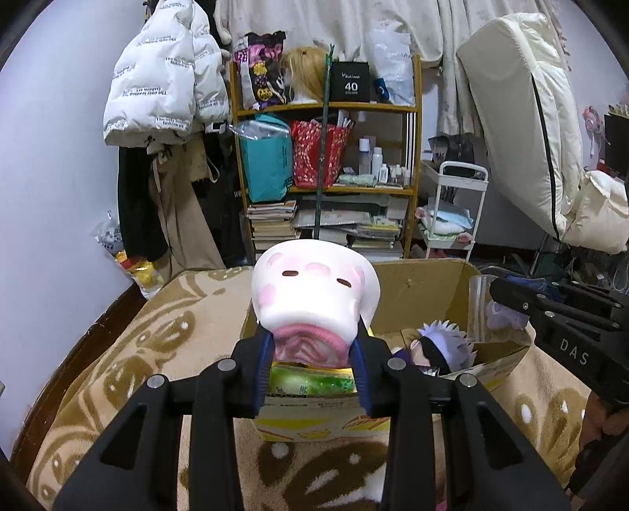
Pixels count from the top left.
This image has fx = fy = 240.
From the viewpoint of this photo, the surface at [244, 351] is 8.8 centimeters away.
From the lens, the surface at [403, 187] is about 87.4 centimeters away.
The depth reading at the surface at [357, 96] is 71.3 centimeters.
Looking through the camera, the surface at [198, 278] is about 45.2 centimeters away.
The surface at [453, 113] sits 78.0 centimeters from the camera.
